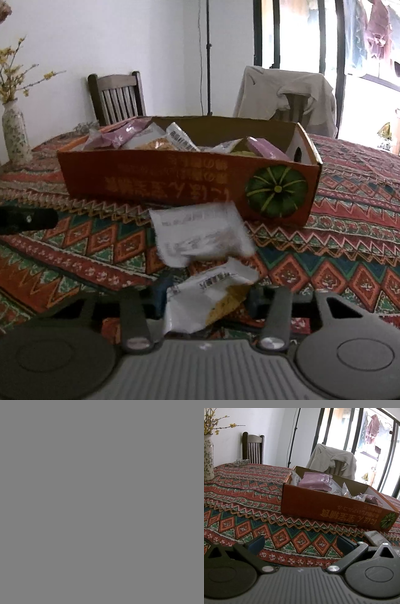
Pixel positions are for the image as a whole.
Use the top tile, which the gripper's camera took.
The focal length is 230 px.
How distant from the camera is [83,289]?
0.160 metres

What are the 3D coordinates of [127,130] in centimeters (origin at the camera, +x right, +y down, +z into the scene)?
(-9.6, -9.4, 28.6)

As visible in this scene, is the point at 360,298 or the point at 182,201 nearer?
the point at 360,298

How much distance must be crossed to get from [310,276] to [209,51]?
5.798 feet

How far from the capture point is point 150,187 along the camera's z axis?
25.3 centimetres

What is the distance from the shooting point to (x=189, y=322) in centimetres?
10.3

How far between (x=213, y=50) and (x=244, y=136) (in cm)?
166.3

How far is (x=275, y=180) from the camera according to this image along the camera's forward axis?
0.673 feet

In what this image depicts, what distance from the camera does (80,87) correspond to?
80.0 centimetres

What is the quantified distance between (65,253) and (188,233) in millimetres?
130

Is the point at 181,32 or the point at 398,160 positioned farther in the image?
the point at 181,32

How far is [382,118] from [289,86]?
3.017 metres

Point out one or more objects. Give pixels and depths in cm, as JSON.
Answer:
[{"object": "desk", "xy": [375, 246], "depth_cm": 18.7}, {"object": "white packet", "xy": [202, 243], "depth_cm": 18.3}, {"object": "orange box", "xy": [175, 188], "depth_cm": 24.4}]

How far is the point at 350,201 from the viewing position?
270 mm

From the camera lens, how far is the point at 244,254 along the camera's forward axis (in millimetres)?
185

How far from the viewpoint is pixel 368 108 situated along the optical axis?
2608mm

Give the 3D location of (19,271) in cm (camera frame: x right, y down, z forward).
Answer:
(-18.7, 6.7, 17.2)
